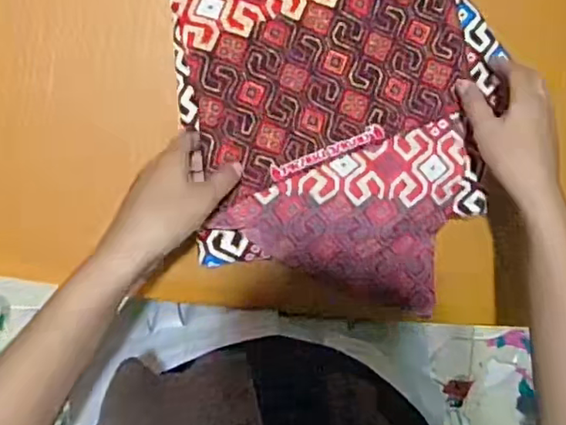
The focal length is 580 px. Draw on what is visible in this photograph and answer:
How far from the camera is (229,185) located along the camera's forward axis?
0.454 m

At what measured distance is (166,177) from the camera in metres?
0.419

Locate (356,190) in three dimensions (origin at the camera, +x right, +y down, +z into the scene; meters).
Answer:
(0.063, -0.020, 0.491)

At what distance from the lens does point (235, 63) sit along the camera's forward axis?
47.2 centimetres

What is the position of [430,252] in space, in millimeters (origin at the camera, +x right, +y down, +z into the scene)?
(138, 36, 542)

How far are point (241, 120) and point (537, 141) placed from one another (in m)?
0.236

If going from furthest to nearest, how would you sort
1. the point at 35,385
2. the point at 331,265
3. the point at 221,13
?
the point at 331,265
the point at 221,13
the point at 35,385

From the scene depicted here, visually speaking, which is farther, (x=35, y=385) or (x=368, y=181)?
(x=368, y=181)

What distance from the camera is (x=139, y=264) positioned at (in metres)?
0.407

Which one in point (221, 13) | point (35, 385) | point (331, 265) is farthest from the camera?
point (331, 265)

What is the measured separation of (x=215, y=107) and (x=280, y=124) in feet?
0.182

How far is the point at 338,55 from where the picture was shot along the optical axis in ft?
1.593

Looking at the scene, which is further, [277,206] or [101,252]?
[277,206]

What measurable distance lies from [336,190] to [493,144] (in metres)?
0.132

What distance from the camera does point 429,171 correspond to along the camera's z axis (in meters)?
0.496

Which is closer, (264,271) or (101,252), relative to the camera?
(101,252)

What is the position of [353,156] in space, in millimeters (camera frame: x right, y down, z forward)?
(61, -48, 493)

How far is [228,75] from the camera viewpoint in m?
0.471

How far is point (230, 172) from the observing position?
1.490 ft

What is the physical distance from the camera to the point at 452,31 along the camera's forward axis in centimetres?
48.6

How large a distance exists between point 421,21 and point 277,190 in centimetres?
19.3

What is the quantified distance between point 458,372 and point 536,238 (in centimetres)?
93.4

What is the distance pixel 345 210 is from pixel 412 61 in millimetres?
143
